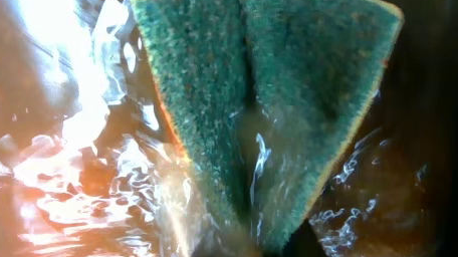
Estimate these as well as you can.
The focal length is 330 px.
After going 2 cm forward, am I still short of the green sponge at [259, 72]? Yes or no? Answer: No
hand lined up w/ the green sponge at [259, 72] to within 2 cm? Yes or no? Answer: No
